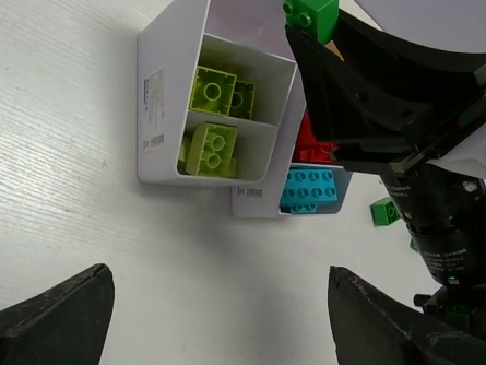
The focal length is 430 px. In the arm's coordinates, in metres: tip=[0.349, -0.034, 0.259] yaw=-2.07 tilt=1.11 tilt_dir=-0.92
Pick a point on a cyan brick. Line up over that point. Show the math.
Cyan brick: at (311, 187)
Spot straight below the gripper: (34, 263)
Gap right in the picture ≈ 0.223 m
Gap up in the picture ≈ 0.073 m
Picture right, in the arm's axes = (cos(yaw), sin(yaw)) = (cos(-2.07), sin(-2.07)) = (-0.479, -0.878)
Picture up, in the arm's axes = (-sin(yaw), cos(yaw)) = (0.878, -0.479)
Move = gap right × picture right + gap up × picture up = 0.223 × (-0.479, -0.878) + 0.073 × (0.878, -0.479) = (-0.043, -0.231) m
Target = tip + move = (0.349, -0.034) + (-0.043, -0.231) = (0.306, -0.265) m
Distance to move = √((-0.043)² + (-0.231)²) = 0.235 m
Lined up to begin with (within 0.02 m)? 0.235 ≥ 0.02, so no
